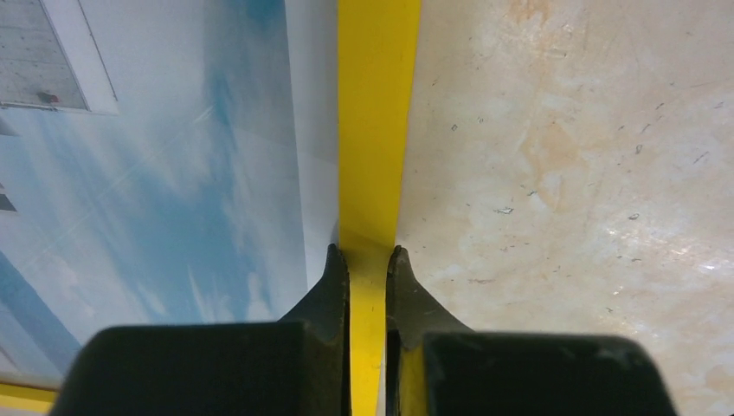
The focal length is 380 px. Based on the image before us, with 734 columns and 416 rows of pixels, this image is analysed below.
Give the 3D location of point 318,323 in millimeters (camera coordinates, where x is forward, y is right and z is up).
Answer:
(79, -12, -25)

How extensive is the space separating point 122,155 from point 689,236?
0.702ft

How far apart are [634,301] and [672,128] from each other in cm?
8.2

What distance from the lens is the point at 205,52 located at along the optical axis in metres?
0.111

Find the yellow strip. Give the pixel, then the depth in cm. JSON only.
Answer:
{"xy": [376, 130], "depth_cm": 11.1}

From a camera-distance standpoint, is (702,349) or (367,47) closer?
(367,47)

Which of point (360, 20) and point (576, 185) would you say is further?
point (576, 185)

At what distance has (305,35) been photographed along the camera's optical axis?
10.5 cm

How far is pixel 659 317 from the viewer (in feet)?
0.542

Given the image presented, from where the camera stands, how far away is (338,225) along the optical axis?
14.4 cm

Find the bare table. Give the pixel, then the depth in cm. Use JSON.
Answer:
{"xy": [563, 173], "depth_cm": 12.9}

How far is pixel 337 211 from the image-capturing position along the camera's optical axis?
0.140 m

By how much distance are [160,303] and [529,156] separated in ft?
0.622

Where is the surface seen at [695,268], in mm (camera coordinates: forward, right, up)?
(147, 128, -24)

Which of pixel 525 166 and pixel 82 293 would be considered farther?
pixel 82 293

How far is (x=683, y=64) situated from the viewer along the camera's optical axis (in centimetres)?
10.5

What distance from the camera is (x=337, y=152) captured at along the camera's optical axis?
0.125 meters

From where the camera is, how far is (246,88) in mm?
116

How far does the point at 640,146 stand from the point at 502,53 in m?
0.056
